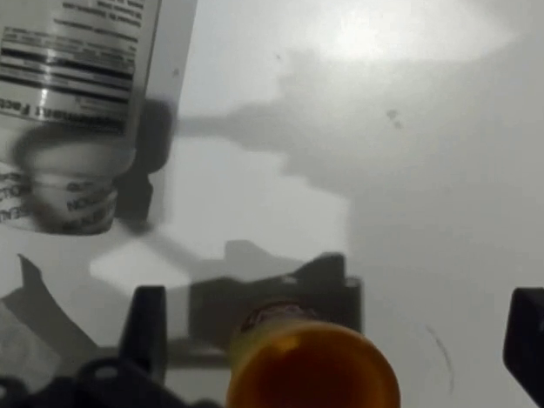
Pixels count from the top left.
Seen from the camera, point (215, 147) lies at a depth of 23 centimetres.
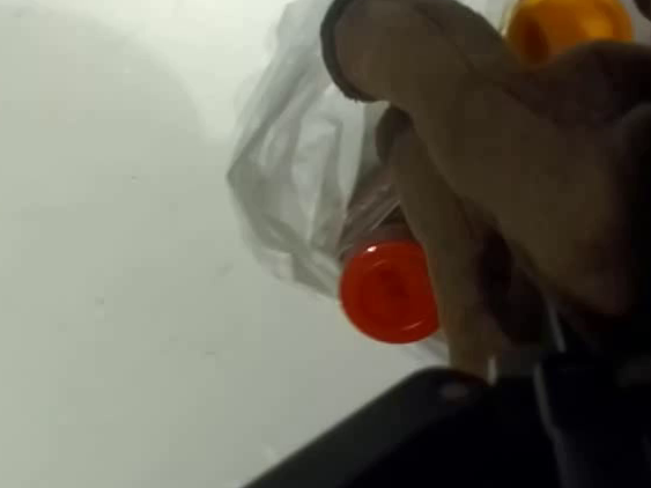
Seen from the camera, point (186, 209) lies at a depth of 44 centimetres.
